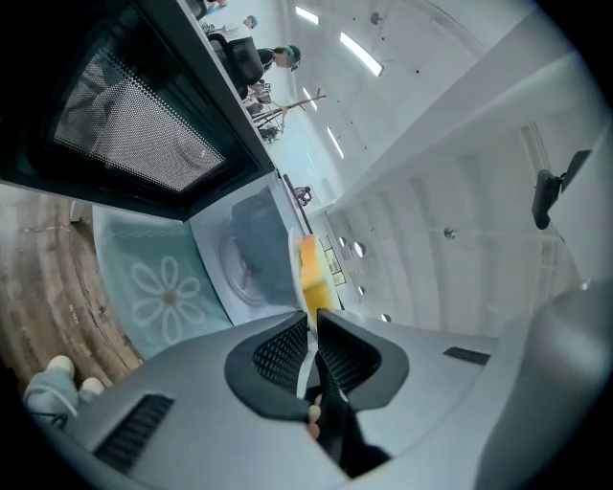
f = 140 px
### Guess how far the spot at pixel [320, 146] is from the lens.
Around 449 cm

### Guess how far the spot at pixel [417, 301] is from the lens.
Around 382 cm

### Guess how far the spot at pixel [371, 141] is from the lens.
Around 317 cm

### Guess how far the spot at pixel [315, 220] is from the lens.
Around 612 cm

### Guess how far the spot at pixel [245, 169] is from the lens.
Around 21 cm

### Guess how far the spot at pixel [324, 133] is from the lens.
Around 439 cm

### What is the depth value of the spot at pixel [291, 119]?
Around 405 cm

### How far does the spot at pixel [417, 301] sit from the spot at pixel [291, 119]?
Around 737 cm

